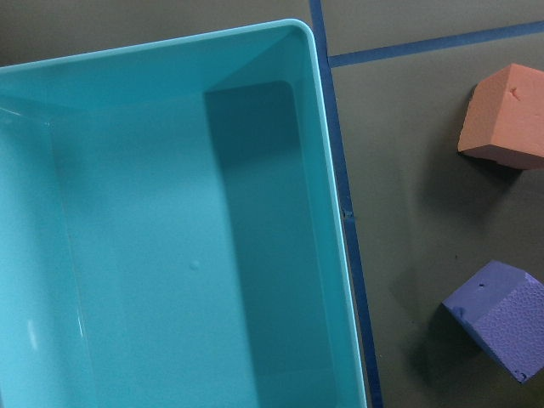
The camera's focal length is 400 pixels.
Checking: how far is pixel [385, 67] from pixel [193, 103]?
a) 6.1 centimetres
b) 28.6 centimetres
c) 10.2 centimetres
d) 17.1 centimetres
d
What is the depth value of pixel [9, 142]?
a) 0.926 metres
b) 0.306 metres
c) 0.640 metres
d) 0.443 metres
b
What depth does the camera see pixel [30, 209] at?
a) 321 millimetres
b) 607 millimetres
a
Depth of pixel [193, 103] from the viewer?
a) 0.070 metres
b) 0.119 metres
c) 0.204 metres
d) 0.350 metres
d
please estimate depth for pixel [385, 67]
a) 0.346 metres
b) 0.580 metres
a
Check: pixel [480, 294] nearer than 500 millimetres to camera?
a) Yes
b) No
a
